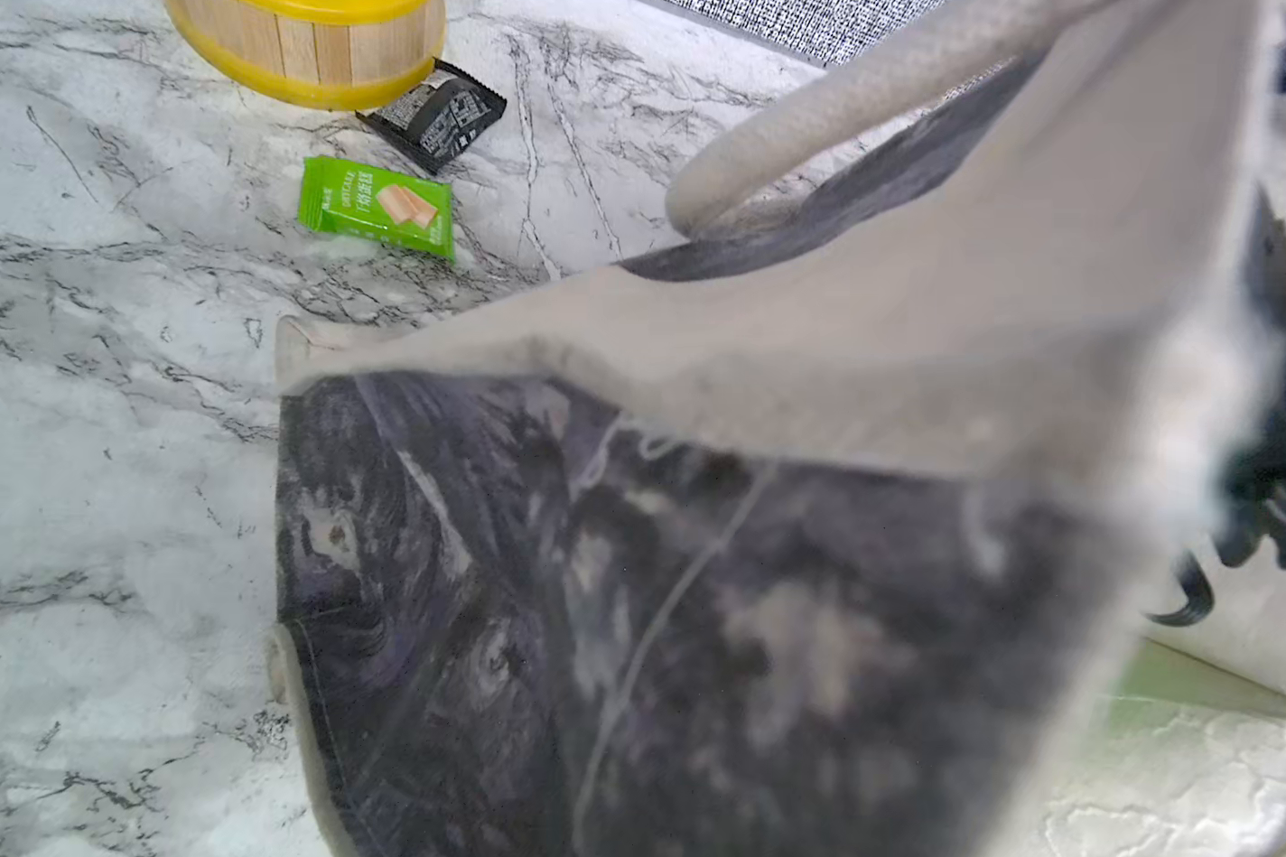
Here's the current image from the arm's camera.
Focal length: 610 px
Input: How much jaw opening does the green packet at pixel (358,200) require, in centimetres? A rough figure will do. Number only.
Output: 4
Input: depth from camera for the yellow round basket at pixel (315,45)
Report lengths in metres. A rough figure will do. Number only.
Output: 0.33
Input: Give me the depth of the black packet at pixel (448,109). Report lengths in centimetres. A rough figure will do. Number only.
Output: 37
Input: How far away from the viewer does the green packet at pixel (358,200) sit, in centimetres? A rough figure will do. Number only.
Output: 34
